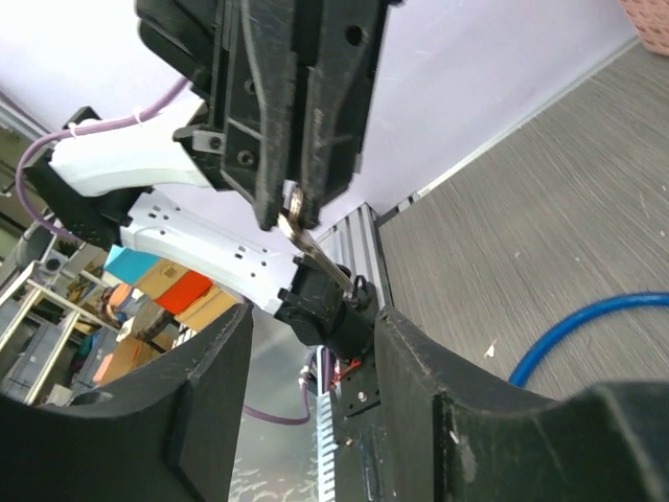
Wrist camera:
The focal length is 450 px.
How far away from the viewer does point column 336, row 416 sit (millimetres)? It's roughly 550 mm from the lens.
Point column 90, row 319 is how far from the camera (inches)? It's about 164.7 in away.
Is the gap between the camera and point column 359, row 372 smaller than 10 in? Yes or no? No.
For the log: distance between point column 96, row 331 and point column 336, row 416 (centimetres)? Roughly 431.5 cm.
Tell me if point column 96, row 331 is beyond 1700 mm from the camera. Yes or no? Yes.
